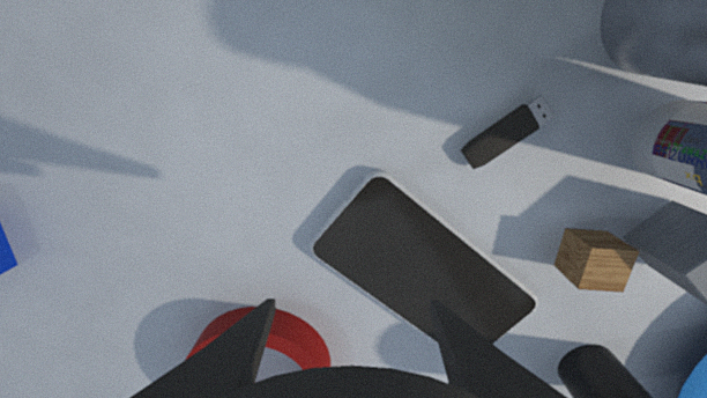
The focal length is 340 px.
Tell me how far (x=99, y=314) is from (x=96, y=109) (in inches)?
5.55

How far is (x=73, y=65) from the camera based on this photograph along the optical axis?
7.29 inches

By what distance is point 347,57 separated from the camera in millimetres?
180

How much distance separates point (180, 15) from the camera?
0.176 meters

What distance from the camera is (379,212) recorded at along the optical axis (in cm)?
20.1

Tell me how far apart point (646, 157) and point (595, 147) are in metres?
0.024

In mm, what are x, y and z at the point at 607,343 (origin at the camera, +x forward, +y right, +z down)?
(239, 180, 102)

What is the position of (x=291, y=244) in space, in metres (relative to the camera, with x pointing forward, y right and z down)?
(0.218, -0.039, 0.029)

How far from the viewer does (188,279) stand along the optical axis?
0.229 meters

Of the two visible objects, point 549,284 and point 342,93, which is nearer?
point 342,93

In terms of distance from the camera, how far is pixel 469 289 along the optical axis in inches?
8.55

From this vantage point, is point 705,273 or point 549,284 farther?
point 549,284

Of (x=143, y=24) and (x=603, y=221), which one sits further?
(x=603, y=221)

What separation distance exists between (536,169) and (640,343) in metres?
0.158

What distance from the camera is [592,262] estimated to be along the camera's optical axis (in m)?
0.188

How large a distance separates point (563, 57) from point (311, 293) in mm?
201

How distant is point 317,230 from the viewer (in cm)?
21.5

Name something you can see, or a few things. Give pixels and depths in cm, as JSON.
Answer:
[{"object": "block", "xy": [595, 259], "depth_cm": 18.7}, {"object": "plug", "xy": [507, 132], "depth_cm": 18.4}, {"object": "phone", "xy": [417, 260], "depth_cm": 21.1}]
